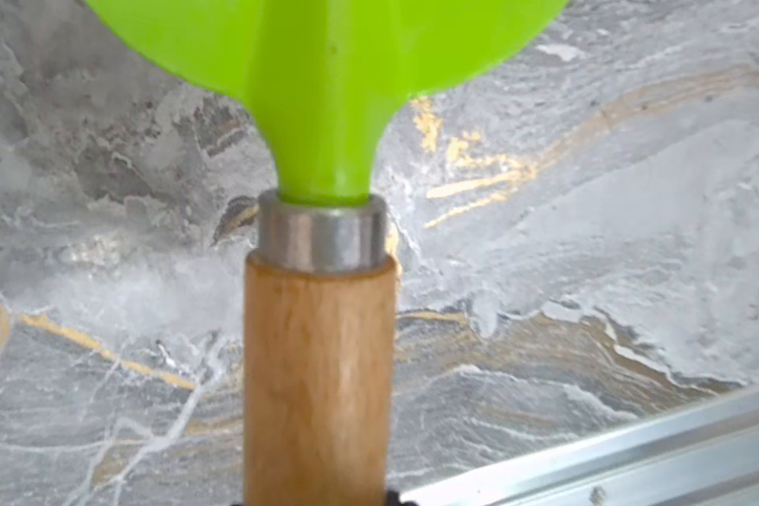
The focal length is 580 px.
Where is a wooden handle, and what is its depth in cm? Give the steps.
Location: (317, 321)
Edge pixels: (244, 479), (385, 485)
Size in pixels = √((385 − 244)² + (485 − 479)²) = 141 px
Physical size ≈ 2.0 cm
Distance = focal length × physical size ÷ size in pixels = 580 × 2.0 ÷ 141 = 8.2 cm
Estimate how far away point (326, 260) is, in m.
0.08
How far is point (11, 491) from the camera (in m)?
0.16
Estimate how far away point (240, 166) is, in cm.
14.1
